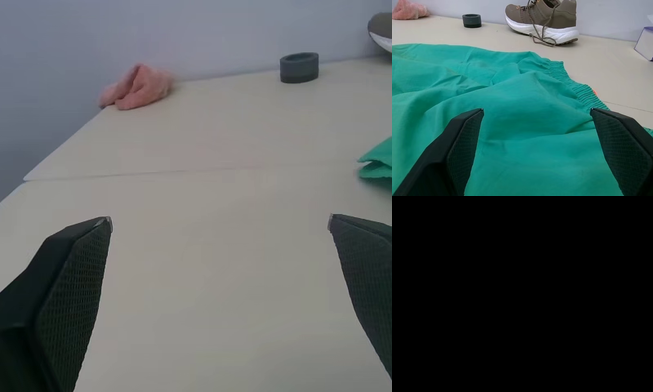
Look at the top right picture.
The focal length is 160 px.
Taking depth into account, what's the distance between the shoe seen at (543, 18) and the shorts seen at (514, 122)? Tell me briefly.
37.2 cm
Taking depth into account, what's the distance between pixel (422, 7) and pixel (422, 81)? Tell me briefly.
58.7 cm
Taking depth into account, what's the distance between pixel (646, 66) and pixel (640, 151)? Tell me briefly.
40.4 cm
Taking depth into account, what's the distance between pixel (456, 94) and pixel (470, 58)? Tell me briefly.
15.1 cm
